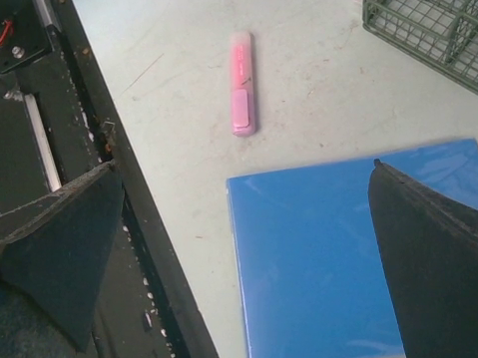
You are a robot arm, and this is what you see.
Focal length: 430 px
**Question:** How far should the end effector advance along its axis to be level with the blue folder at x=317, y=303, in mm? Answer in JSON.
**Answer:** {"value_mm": 22}

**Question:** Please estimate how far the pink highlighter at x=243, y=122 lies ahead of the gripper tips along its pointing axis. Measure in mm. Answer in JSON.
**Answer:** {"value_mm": 181}

